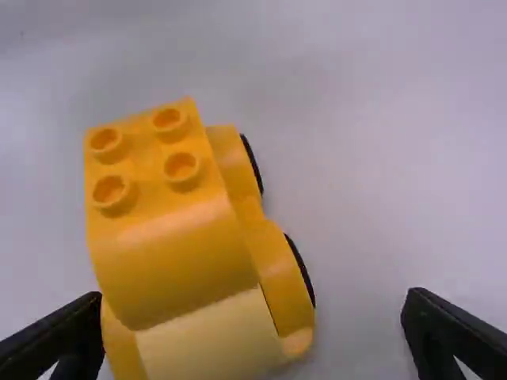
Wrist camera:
How big is the sideways gap from the hand to the car, and which way (centimeters)? Answer in JSON. Count left as positive. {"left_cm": 1.7}
How far is the car from the tool's pointing line, up or down, in the wrist camera image (centimeters)? Answer in JSON. Positive means up. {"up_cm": 3.4}
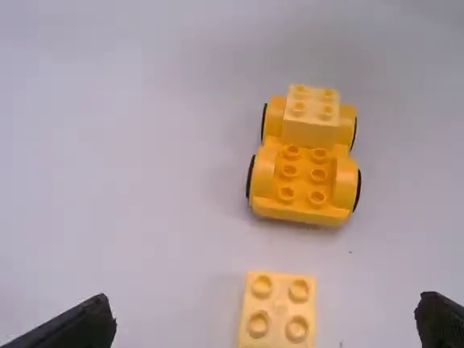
How big is the sideways gap from the hand to the light yellow block @ <312, 118>, and which way (centimeters)? Answer in JSON. Use signs: + is left. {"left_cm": -2.6}
How far is the light yellow block @ <312, 118> from the tool's pointing line, up or down, in the wrist camera image (centimeters)? Answer in JSON. Use signs: + is up. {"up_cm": 3.4}
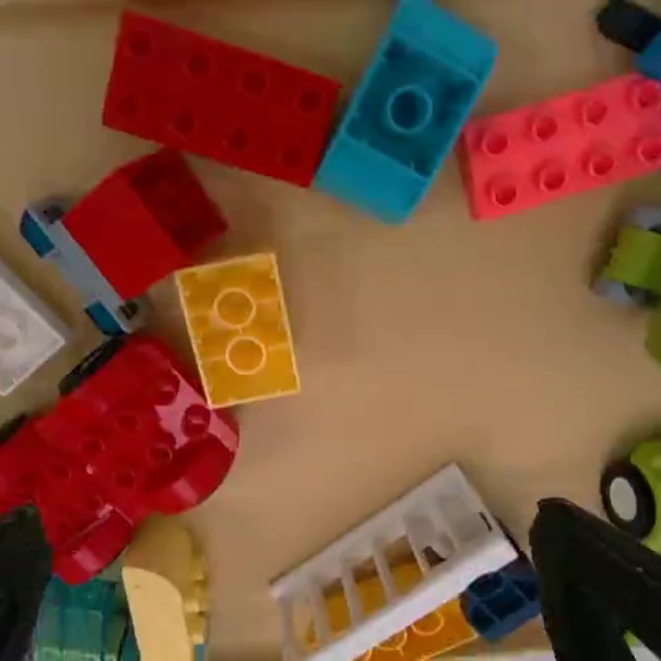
How big is the sideways gap from the hand to the yellow block @ <238, 332>, and which way (centimeters)? Answer in JSON. Use signs: + is left. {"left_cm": 1.7}
How far is the orange block @ <423, 632> from the tool's pointing line, up or down, in the wrist camera image (centimeters)? Answer in JSON. Use signs: + is up. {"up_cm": -13.2}
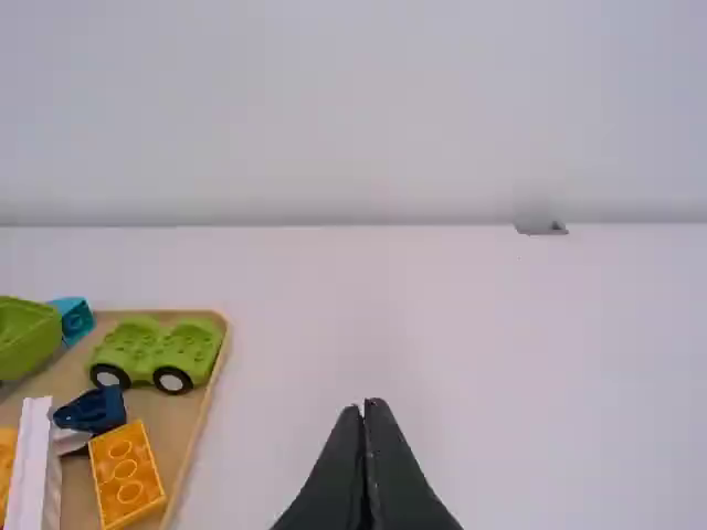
How big is the sideways gap from the hand to the teal brick @ <72, 320>, and which way (centimeters)? Answer in JSON. Positive means left. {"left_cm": 25.0}
How far is the orange studded brick @ <128, 475> from the tool's pointing line, up or down, in the wrist camera image (centimeters)? Answer in JSON. Count up as positive. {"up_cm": -14.5}
